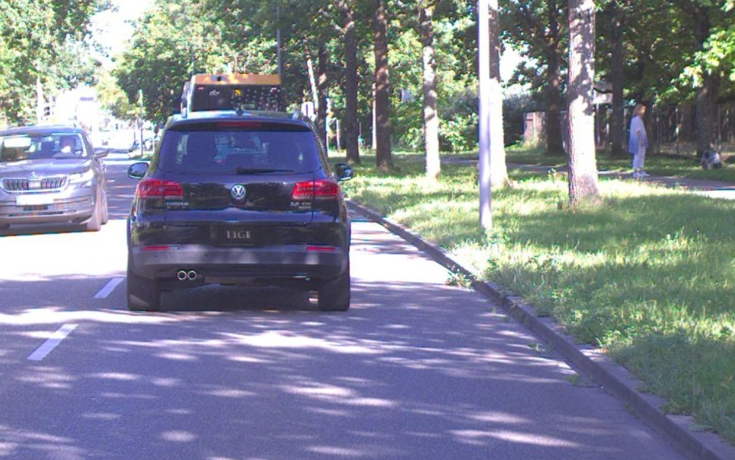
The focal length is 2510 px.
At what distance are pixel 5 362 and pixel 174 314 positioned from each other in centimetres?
398

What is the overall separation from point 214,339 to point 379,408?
172 inches

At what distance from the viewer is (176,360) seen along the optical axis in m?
16.4

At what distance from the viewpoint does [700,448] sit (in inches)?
471

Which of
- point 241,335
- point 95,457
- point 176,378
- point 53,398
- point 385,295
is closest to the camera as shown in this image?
point 95,457

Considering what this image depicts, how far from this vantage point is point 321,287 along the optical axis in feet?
66.0

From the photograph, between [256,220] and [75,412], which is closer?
[75,412]

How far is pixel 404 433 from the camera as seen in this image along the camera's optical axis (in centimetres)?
1271

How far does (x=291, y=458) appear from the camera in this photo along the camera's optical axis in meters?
11.7

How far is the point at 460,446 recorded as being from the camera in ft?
40.3

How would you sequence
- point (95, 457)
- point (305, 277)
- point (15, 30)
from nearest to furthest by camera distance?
point (95, 457) < point (305, 277) < point (15, 30)

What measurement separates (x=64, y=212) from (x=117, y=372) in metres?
22.6

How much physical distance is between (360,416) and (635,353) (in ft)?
9.25

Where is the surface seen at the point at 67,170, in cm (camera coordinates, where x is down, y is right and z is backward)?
(-89, -454, -3789)

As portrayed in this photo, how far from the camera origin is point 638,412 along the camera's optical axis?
1380cm

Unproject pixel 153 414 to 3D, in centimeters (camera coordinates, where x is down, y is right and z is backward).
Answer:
(98, -115, -1347)

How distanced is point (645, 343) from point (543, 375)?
67 centimetres

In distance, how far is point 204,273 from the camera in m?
19.5

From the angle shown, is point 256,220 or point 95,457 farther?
point 256,220

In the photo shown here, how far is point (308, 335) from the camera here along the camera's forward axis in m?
18.4

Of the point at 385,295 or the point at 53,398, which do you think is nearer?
the point at 53,398

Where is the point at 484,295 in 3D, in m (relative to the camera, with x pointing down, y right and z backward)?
(0.59, 1.06, -23.01)

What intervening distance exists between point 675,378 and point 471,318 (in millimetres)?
6099
